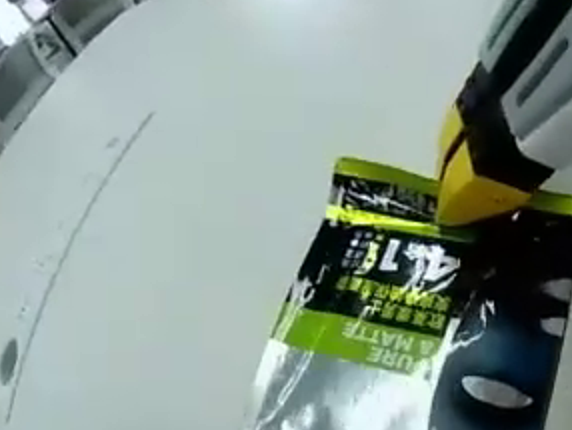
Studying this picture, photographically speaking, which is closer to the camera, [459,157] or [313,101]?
[459,157]

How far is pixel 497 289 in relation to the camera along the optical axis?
0.491 ft

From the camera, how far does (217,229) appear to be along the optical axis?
0.24 meters

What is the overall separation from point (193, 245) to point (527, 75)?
19.4cm

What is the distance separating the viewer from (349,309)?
174 mm

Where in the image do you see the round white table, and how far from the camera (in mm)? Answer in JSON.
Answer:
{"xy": [183, 151], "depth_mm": 315}

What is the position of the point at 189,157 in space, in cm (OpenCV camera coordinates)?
(-7.3, -4.5, 30.5)

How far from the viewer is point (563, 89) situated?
91 millimetres

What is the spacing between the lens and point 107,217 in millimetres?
319

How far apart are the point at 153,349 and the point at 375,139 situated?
16.5cm

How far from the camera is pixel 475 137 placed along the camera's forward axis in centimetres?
13.6

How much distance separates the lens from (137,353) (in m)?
0.22

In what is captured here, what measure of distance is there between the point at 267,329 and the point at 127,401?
0.10 meters

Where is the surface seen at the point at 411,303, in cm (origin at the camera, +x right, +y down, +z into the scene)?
(5.1, 3.6, 16.3)

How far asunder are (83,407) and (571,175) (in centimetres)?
30.1

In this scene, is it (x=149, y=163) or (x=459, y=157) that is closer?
(x=459, y=157)

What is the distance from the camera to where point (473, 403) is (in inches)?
5.05

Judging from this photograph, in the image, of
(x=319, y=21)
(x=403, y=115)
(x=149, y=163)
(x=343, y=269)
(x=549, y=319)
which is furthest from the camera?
(x=319, y=21)
